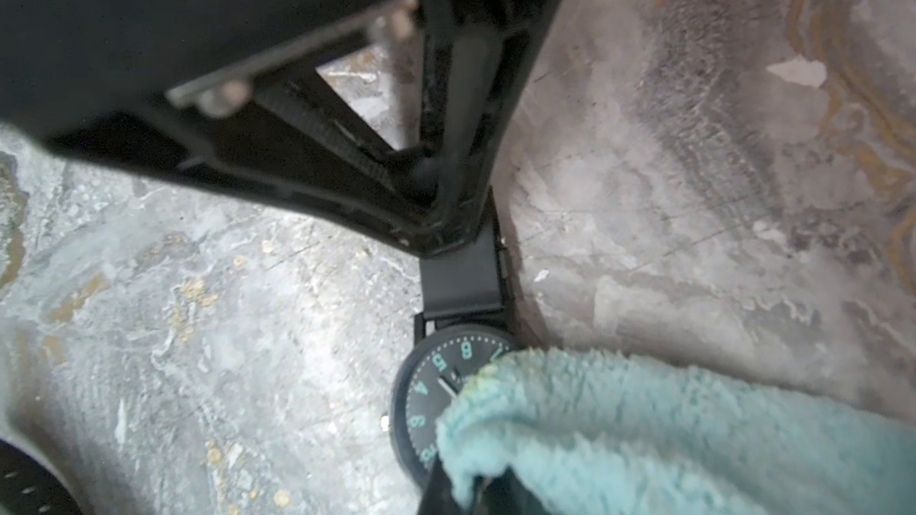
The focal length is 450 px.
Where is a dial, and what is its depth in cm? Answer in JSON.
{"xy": [438, 367], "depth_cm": 10.7}
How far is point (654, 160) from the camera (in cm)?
11.5
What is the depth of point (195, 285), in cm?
13.4
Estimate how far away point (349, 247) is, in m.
0.126
